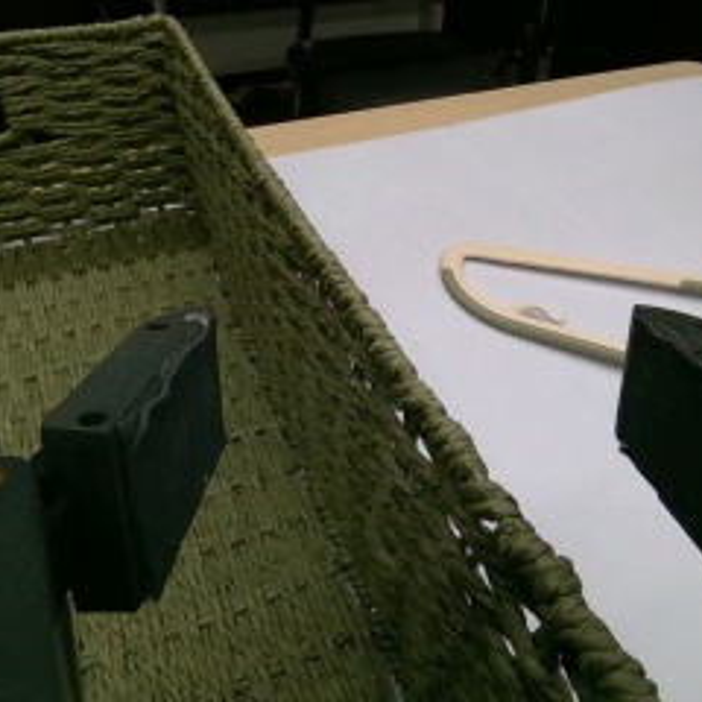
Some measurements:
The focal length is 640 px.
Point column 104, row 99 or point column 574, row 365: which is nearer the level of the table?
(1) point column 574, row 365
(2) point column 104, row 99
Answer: (1)
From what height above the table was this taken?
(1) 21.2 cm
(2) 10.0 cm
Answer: (1)
